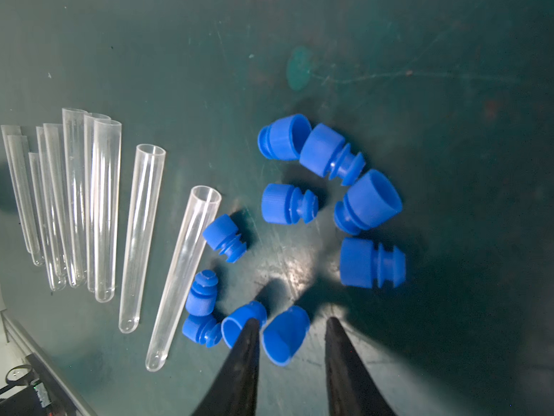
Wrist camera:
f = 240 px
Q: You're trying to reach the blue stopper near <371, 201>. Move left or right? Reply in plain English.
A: Right, judging by the image.
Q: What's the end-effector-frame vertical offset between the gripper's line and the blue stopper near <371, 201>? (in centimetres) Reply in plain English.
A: Target offset 5.2 cm up.
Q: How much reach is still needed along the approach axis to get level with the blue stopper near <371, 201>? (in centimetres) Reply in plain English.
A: About 0.6 cm along the axis.
